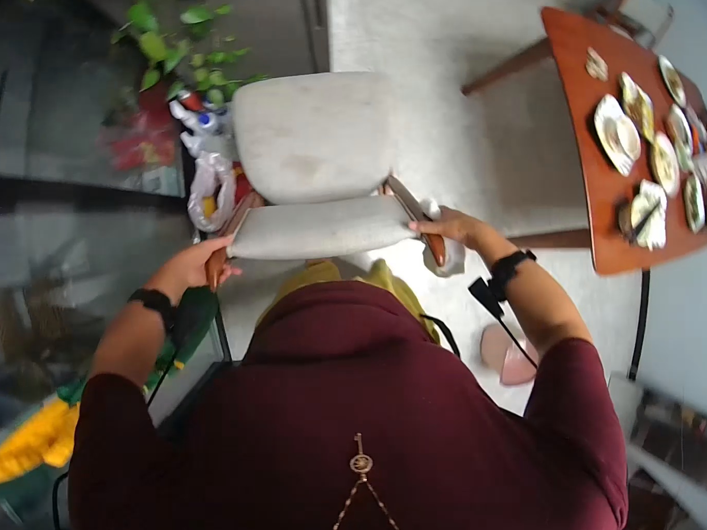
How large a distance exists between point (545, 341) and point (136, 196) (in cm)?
119.7

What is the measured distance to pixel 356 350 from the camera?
0.348m

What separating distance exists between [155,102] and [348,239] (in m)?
1.081

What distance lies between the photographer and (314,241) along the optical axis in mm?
582

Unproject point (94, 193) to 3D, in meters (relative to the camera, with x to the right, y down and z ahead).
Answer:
(-0.894, -0.253, 0.809)

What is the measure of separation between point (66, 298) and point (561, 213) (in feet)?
8.263

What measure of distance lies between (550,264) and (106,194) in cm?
206.2

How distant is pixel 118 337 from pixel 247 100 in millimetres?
783

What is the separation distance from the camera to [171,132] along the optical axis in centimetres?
109.5

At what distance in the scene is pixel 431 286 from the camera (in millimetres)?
1366

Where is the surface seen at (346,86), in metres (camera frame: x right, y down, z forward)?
(-0.012, -0.523, 0.829)

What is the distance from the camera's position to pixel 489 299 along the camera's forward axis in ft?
1.483

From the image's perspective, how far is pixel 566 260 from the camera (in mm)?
1468

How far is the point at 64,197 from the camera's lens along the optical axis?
82.3 centimetres

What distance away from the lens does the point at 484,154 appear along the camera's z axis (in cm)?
131.5

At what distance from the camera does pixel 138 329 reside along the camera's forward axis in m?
0.313

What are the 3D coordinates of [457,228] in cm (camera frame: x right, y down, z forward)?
(17.0, -5.9, 49.8)
